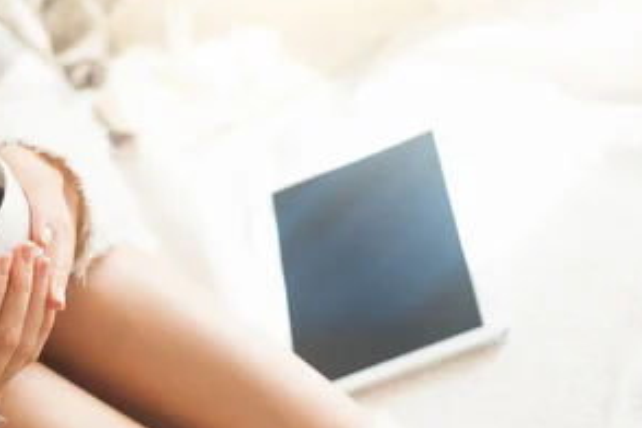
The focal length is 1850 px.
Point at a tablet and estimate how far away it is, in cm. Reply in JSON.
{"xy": [381, 267], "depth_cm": 136.5}
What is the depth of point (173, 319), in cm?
112.5
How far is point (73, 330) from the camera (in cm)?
112.2
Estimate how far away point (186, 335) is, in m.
1.123
